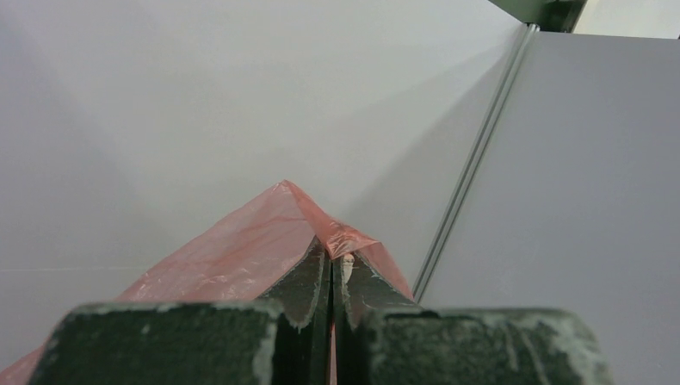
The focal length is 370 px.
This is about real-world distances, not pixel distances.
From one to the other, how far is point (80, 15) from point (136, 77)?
0.322 feet

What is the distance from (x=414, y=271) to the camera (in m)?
1.098

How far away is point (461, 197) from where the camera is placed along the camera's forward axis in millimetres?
1037

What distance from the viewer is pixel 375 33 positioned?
73.0 centimetres

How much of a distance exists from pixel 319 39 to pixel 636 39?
0.644 metres

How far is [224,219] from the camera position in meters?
0.724

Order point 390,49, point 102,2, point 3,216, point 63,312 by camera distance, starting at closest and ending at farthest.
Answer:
1. point 102,2
2. point 3,216
3. point 63,312
4. point 390,49

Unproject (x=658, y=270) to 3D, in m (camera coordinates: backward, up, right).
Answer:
(-0.679, -0.143, 0.584)

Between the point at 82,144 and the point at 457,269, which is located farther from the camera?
the point at 457,269

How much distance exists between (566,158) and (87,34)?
3.033ft

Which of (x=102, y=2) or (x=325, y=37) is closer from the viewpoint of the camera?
(x=102, y=2)

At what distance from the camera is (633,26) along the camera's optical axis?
275.7cm

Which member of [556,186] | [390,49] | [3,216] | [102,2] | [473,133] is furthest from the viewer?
[473,133]

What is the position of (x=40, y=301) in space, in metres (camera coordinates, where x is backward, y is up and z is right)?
(-0.612, -0.181, -0.500)

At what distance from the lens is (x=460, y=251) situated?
3.366 ft

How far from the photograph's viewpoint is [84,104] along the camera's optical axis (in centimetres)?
53.4

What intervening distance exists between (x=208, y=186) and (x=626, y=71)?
2.832 ft

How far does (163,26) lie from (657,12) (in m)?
3.559

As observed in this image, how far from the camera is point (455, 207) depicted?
1.044 metres

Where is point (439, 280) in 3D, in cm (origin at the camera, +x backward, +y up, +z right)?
(-107.8, -25.4, 28.7)

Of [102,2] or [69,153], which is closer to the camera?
[102,2]

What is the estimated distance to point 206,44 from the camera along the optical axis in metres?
0.582

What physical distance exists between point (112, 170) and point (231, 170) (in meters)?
0.193
